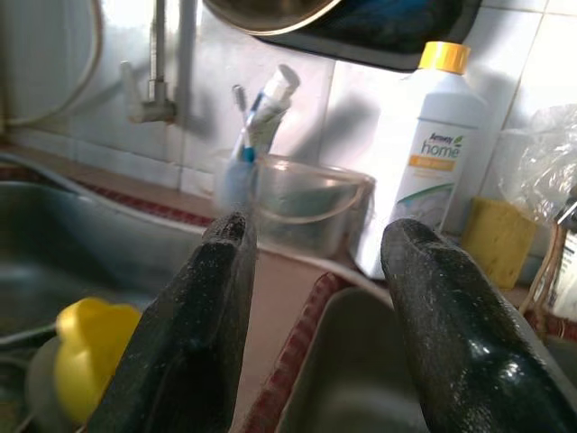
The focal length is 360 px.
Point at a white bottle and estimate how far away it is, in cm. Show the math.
Pixel: (429, 122)
Endpoints: (361, 269), (458, 44)
Apparent size = √((458 - 361)² + (269 - 44)²) = 245 px
Actual size ≈ 22.6 cm
Distance from the camera = focal length · actual size / apparent size = 360 · 22.6 / 245 = 33.2 cm
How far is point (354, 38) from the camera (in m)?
0.369
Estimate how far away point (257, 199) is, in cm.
37.7
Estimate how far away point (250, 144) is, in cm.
40.3
